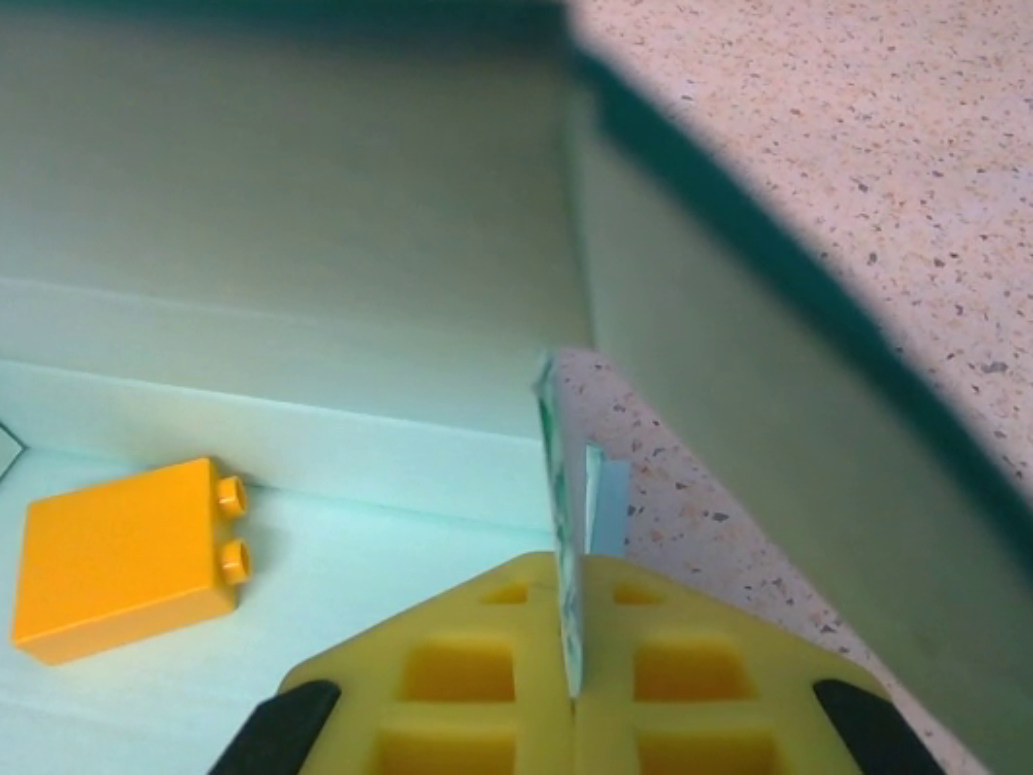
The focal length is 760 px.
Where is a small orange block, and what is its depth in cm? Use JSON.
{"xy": [129, 560], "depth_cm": 15.5}
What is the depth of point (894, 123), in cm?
27.3
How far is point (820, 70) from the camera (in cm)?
29.1
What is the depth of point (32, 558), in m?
0.155
